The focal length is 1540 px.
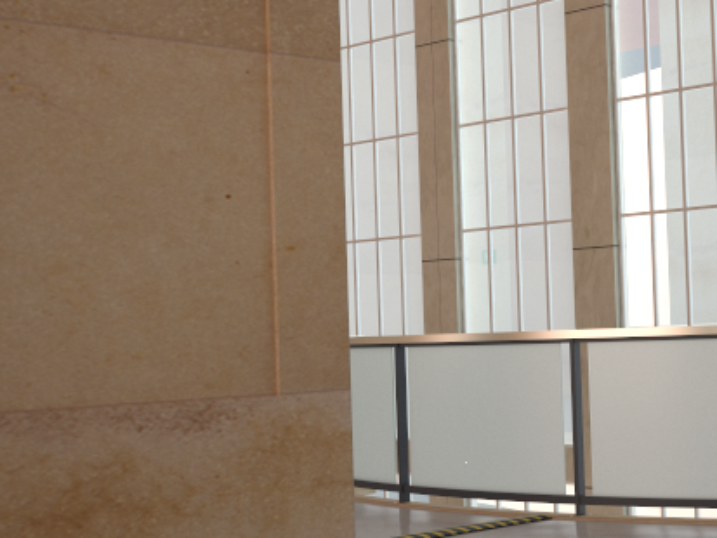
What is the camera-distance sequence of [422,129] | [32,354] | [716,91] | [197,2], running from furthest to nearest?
[422,129]
[716,91]
[197,2]
[32,354]

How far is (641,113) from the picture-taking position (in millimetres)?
21641

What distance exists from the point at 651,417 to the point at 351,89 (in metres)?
13.8

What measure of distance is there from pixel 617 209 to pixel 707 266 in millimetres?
1810

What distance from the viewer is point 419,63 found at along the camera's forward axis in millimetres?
25071

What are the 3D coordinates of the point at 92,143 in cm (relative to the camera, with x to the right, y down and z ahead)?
(-144, -69, 868)

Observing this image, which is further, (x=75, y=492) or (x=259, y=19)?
(x=259, y=19)

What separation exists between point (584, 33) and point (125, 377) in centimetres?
1486

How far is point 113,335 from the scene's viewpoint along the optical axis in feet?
28.6

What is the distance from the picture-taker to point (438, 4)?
2473 cm

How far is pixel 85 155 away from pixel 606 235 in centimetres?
1421

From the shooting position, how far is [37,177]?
27.8ft

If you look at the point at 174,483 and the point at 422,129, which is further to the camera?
the point at 422,129

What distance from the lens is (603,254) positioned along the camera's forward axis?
21998mm

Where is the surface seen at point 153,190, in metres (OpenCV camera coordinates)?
(-1.14, -0.45, 8.92)

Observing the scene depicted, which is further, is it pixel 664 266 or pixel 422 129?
pixel 422 129

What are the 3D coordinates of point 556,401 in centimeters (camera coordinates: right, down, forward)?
(187, 126, 1447)

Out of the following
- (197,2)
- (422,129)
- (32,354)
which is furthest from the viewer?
(422,129)

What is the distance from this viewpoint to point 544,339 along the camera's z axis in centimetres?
1454

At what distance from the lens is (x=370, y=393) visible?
16.7m

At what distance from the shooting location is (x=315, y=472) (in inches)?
374

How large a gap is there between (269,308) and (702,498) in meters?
5.79

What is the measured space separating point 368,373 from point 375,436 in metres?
0.68
